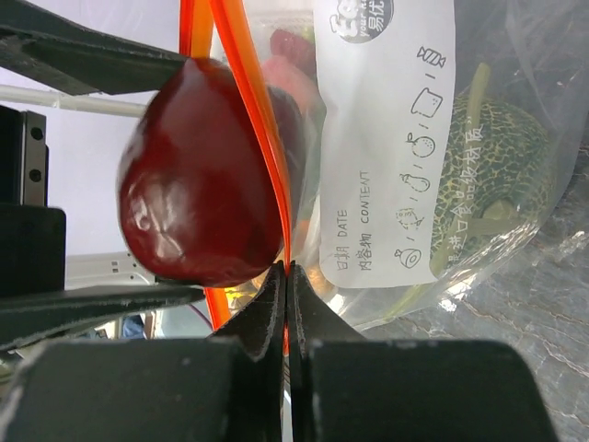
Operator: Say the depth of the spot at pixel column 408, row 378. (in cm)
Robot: 3.1 centimeters
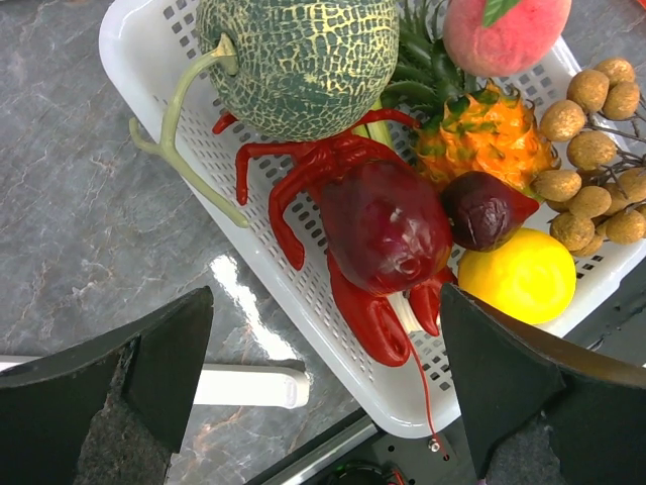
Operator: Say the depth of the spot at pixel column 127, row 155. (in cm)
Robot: 33.6 centimeters
